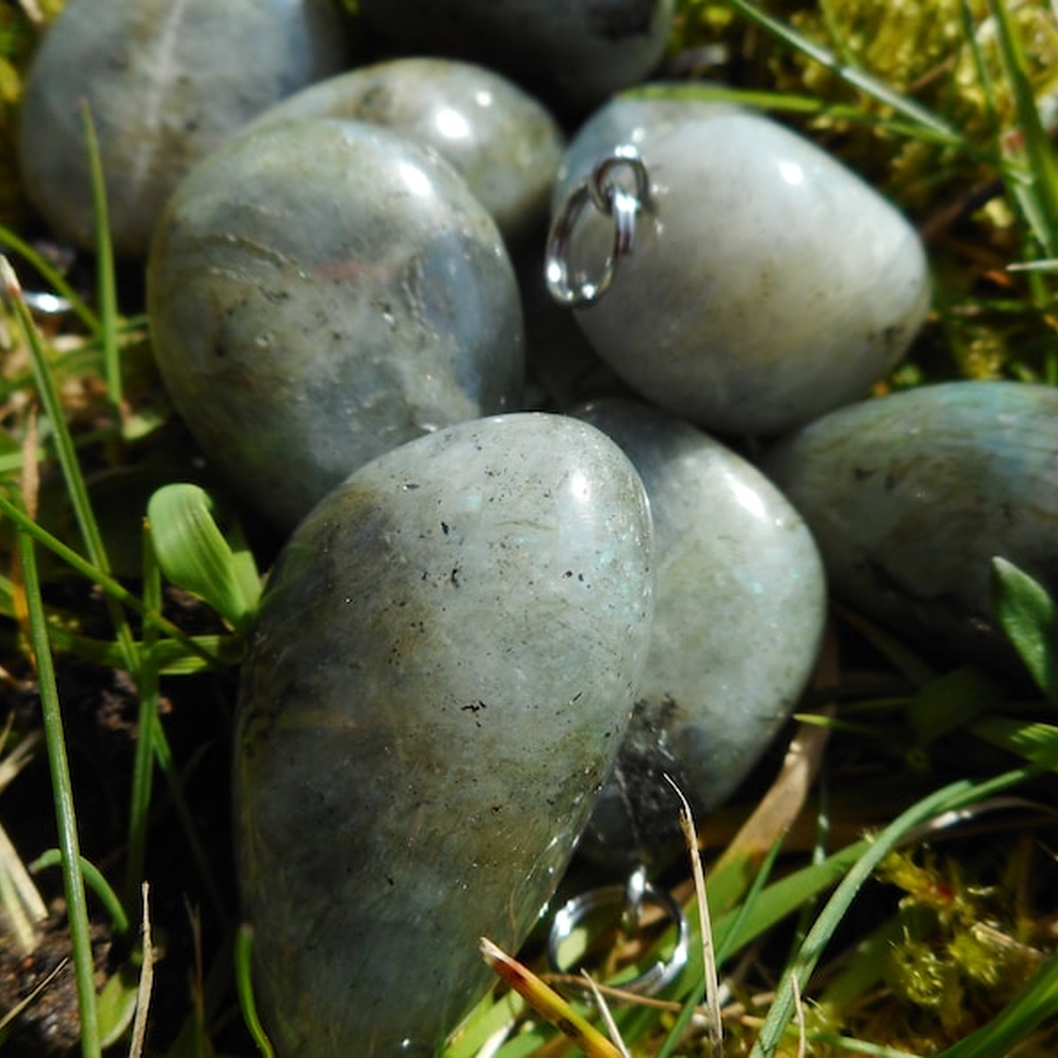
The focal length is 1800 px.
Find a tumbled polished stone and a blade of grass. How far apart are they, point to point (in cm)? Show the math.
Tumbled polished stone: pixel (432, 723), depth ≈ 7.7 cm
Blade of grass: pixel (146, 725), depth ≈ 8.3 cm
Offset across the image ≈ 1.4 cm
Depth offset = 8.3 − 7.7 = 0.6 cm
Distance = √(offset across the image² + depth offset²) = √(1.4² + 0.6²) = 1.5 cm
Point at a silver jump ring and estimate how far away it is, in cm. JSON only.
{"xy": [611, 208], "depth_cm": 9.3}
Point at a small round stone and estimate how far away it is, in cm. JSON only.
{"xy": [707, 631], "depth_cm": 8.8}
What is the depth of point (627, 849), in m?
0.087
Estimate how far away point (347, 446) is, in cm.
9.0
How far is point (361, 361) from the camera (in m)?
0.089
